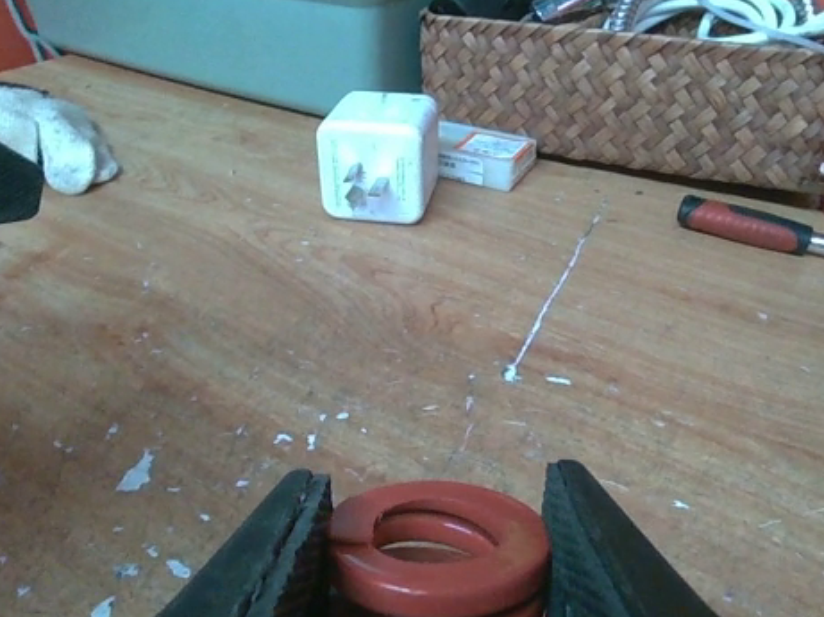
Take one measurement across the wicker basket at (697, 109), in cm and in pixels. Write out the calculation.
Real span ≈ 8.0 cm
Edges: (637, 169), (643, 34)
Span in the image = sqrt((643 - 637)^2 + (169 - 34)^2) = 135 px
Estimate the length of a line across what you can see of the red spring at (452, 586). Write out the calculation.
Real span ≈ 2.5 cm
Edges: (335, 586), (544, 586)
Span in the image = 544 - 335 = 209 px
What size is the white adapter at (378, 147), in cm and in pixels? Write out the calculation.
Real span ≈ 7.4 cm
Edges: (378, 92), (378, 220)
Span in the image = 220 - 92 = 128 px
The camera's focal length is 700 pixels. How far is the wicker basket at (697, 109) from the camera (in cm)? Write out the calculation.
Depth = focal length * real span / span in the image = 700 * 8.0 / 135 = 41.5 cm
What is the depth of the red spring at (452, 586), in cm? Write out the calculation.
Depth = focal length * real span / span in the image = 700 * 2.5 / 209 = 8.4 cm
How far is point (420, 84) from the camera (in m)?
0.510
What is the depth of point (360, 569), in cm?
8.1
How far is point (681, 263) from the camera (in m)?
0.355
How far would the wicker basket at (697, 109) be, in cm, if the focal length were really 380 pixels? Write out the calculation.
Depth = focal length * real span / span in the image = 380 * 8.0 / 135 = 22.5 cm
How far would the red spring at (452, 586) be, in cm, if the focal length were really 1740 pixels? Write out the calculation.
Depth = focal length * real span / span in the image = 1740 * 2.5 / 209 = 20.8 cm
